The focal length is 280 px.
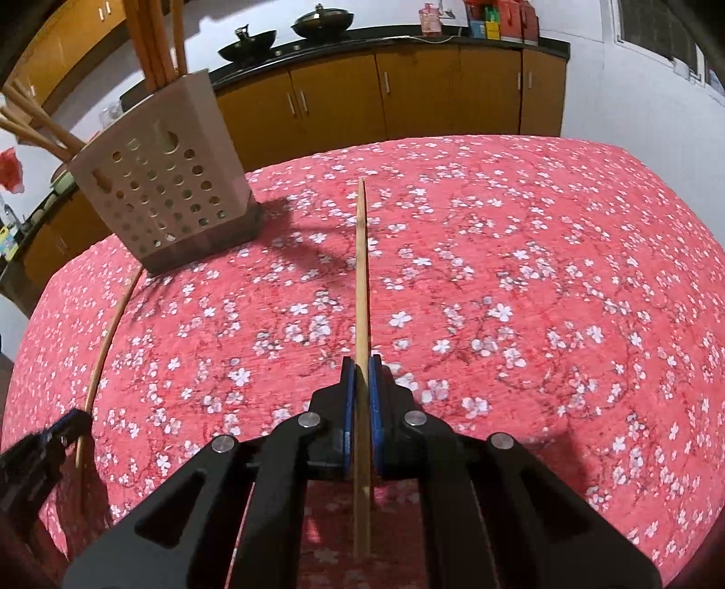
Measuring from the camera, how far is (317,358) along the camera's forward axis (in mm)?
139

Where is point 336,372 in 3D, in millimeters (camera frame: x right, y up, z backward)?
(-12, -38, -133)

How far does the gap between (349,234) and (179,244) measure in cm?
14.6

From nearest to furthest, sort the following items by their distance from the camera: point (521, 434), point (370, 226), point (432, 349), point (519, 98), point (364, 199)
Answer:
point (521, 434) < point (432, 349) < point (370, 226) < point (364, 199) < point (519, 98)

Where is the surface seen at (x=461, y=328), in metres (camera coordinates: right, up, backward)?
(0.051, -0.017, -0.137)

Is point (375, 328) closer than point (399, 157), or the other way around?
point (375, 328)

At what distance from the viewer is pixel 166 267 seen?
0.213 m

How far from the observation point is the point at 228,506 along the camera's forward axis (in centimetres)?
4.8

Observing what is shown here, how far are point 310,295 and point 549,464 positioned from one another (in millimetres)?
158

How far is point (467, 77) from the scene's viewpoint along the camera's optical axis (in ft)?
3.206

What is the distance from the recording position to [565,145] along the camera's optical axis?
0.276m

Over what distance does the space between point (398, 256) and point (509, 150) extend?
0.744ft

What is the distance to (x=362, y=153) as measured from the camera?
0.937 ft

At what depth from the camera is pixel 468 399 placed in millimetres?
113

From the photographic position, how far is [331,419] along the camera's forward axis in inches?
3.20

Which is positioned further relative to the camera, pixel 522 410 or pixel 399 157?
pixel 399 157

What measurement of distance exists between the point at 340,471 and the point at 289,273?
0.454 ft

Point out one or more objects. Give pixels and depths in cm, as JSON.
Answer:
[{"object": "red floral table", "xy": [543, 280], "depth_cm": 14.5}]
